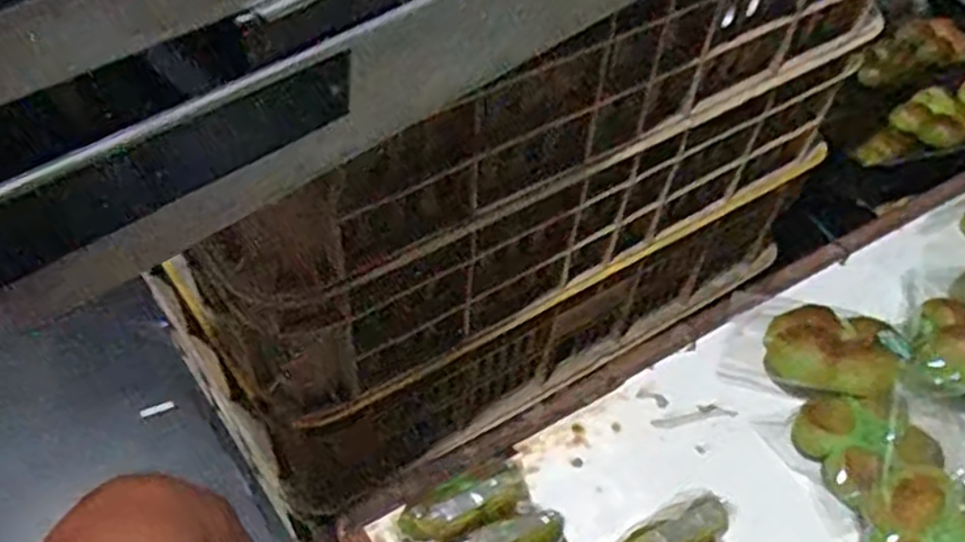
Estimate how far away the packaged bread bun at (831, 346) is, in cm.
75.0
